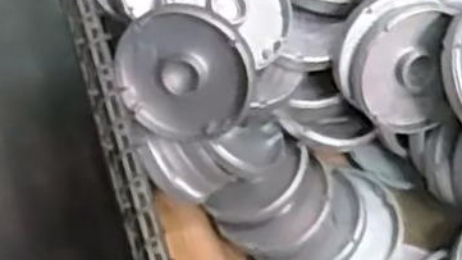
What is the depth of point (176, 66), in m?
0.82
